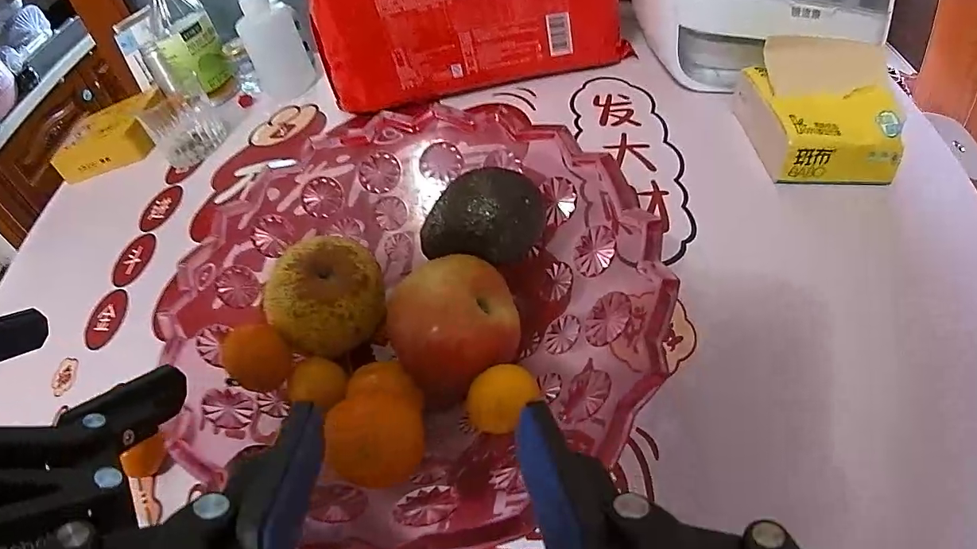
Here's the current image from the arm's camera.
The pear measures 3 inches across.
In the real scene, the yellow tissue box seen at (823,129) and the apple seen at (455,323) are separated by 12 inches, point to point.
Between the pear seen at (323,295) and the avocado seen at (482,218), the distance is 4 inches.
